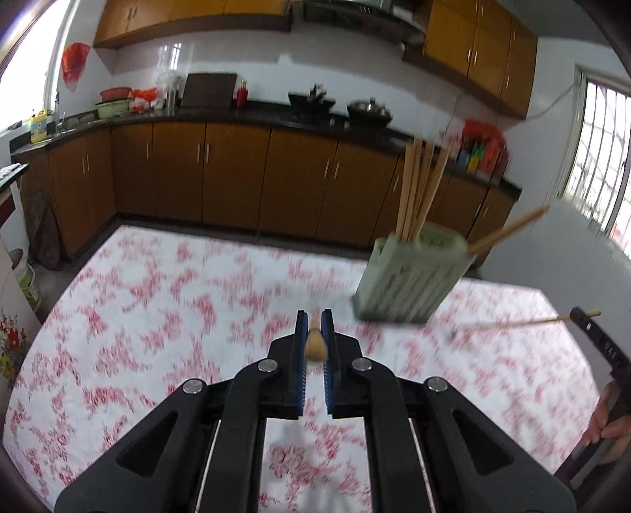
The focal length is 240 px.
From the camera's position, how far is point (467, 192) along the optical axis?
142.9 centimetres

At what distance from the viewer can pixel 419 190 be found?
0.654 feet

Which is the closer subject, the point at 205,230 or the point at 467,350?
the point at 467,350

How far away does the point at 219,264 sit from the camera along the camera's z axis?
0.366m

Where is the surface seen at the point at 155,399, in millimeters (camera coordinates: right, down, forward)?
(-164, 146, 177)

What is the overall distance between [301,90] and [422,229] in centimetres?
169.9

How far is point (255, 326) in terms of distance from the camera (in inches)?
11.53

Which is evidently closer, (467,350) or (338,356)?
(338,356)

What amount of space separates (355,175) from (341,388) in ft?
4.649

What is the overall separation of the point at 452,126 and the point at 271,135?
158.2cm

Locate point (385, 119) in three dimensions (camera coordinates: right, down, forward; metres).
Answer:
(0.461, -0.887, 1.354)

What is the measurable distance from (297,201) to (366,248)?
0.621 meters

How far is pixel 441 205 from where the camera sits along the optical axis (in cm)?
149.0

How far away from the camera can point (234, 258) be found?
1.257 feet

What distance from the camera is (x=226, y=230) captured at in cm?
156.8

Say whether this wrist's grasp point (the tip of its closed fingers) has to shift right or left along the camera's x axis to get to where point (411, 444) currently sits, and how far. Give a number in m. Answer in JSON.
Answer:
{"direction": "right", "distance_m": 0.023}

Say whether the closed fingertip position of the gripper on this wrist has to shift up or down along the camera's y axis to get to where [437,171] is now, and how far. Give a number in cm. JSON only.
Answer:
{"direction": "up", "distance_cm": 10.6}

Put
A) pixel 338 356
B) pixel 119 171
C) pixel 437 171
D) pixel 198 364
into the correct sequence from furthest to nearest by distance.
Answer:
1. pixel 119 171
2. pixel 198 364
3. pixel 437 171
4. pixel 338 356

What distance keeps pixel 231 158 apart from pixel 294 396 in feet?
4.660

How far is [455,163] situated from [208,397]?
2.091 metres

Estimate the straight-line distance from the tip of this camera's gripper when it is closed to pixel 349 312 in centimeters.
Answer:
23.1

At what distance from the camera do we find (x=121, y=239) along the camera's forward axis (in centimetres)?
35.1

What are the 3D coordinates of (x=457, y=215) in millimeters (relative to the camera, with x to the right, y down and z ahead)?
(1033, -296, 1533)

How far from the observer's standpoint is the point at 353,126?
1428 millimetres

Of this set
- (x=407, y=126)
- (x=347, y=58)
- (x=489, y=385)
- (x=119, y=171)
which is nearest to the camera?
(x=489, y=385)

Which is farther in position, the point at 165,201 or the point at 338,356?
the point at 165,201

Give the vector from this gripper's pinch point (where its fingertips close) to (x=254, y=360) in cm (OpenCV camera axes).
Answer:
(-6.8, 8.3, 12.3)
